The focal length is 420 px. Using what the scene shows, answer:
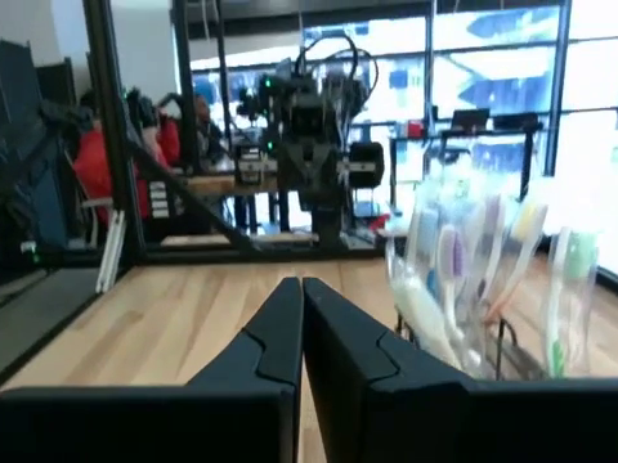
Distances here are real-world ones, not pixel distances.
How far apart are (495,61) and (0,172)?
175.04 inches

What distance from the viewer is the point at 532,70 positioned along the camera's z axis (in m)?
4.180

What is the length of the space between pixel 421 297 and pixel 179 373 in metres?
0.319

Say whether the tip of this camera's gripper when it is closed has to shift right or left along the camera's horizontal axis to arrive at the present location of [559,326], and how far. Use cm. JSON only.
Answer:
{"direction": "right", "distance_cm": 13.5}

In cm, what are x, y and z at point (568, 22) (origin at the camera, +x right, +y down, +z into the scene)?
(236.2, -191.7, 403.2)

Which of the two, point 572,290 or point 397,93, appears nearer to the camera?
point 572,290

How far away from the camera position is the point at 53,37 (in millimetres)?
3204

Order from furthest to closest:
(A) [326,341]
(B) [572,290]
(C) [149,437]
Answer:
1. (B) [572,290]
2. (A) [326,341]
3. (C) [149,437]

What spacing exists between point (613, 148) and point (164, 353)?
490.3 centimetres

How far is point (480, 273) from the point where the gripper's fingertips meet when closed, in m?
0.213

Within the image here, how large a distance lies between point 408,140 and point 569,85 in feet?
5.581

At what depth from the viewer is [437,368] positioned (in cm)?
6.5

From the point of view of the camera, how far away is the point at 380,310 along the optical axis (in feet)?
1.843

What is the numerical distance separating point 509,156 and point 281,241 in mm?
3843

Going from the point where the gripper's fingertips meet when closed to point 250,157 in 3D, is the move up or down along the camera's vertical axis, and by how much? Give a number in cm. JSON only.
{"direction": "up", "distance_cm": 11.6}

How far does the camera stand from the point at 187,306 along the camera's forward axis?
1.911 feet

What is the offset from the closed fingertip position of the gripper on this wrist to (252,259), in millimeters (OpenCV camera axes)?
(-101, 32, 634)

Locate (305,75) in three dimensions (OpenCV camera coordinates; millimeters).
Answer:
(-5, -208, 556)

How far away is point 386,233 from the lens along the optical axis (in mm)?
779

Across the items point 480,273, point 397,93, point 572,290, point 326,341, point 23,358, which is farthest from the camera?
point 397,93

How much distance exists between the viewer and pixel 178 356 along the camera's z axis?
46.0cm

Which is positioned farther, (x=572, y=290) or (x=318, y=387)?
(x=572, y=290)

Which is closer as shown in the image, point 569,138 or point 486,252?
point 486,252

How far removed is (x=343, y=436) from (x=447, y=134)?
13.059ft

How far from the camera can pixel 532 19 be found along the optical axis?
160.08 inches

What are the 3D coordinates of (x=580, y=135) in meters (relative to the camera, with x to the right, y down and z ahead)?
(2.574, -0.918, 4.232)

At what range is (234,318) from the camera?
1.804ft
